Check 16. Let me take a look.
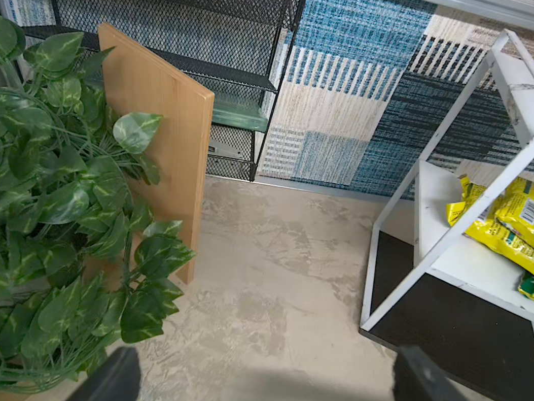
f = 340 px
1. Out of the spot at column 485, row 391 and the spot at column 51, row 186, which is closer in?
The spot at column 51, row 186, it seems.
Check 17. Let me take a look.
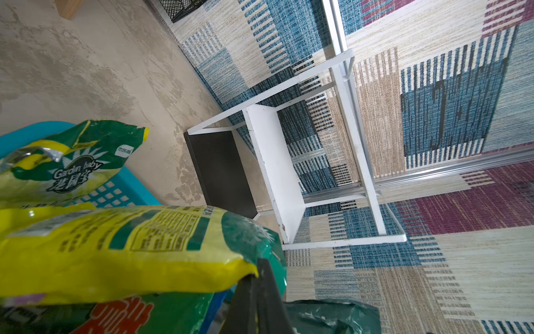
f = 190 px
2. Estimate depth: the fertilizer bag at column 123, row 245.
Close to 8.1 cm.
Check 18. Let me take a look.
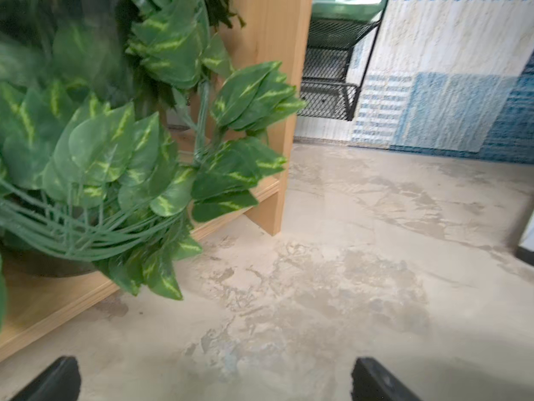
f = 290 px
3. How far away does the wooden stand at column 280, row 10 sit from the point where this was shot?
Close to 21.8 cm.
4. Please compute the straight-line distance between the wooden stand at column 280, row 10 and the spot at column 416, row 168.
roughly 34.6 cm
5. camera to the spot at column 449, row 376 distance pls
I'd say 24.3 cm.
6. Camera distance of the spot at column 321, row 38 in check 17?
48.8 cm or so.
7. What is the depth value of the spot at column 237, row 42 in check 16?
Roughly 52.4 cm.
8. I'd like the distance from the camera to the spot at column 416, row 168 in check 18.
It's roughly 47.9 cm from the lens.
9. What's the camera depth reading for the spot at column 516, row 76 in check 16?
I'd say 33.9 cm.
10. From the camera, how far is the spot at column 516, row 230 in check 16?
That's 39.2 cm.
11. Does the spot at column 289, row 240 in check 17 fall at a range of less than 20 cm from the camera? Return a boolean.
False
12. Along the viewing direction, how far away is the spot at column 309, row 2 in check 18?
I'd say 21.3 cm.
